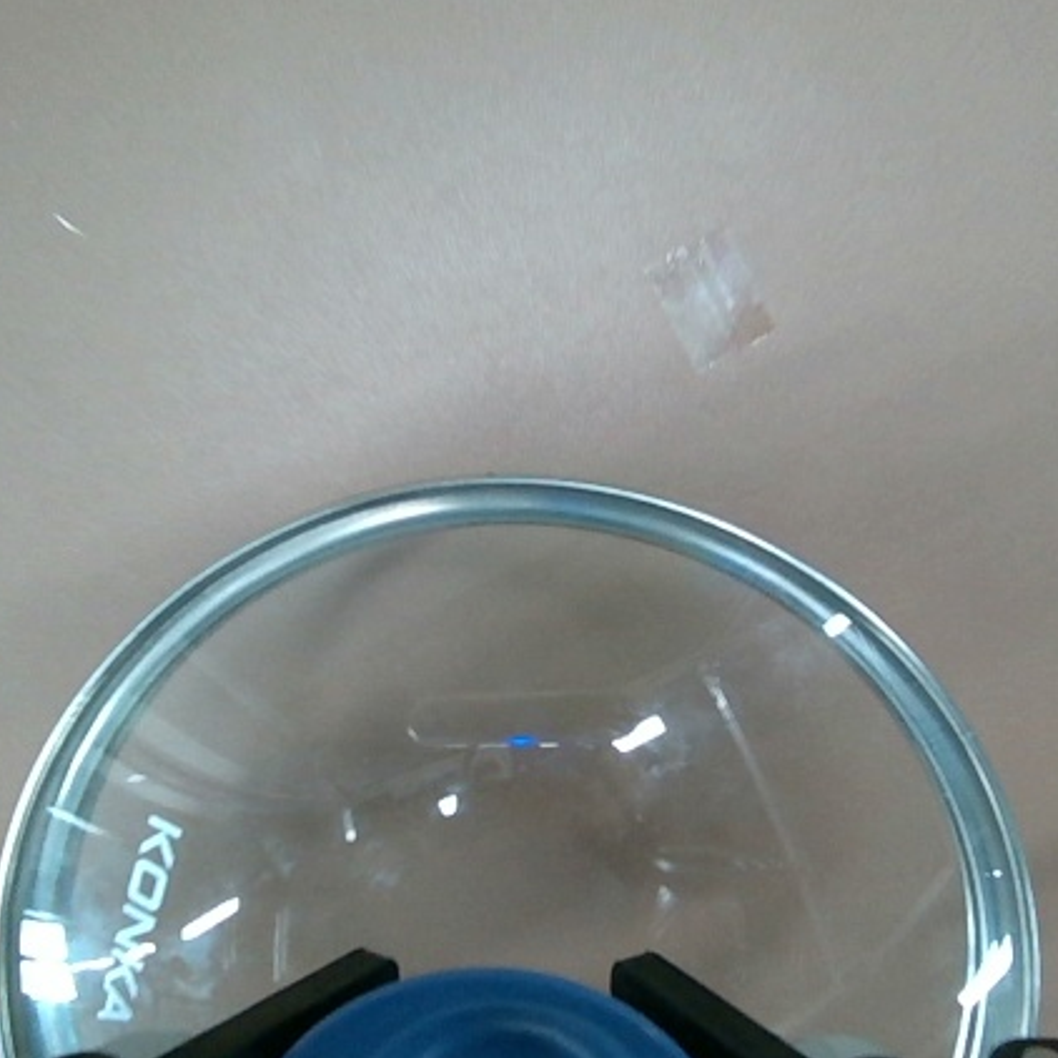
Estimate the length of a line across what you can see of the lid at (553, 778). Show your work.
Real size ≈ 16.2 cm
Edge pixels: (36, 771), (993, 784)
Size in pixels = √((993 − 36)² + (784 − 771)²) = 957 px
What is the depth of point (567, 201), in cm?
24.2
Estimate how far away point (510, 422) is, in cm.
25.0
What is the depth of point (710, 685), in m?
0.26
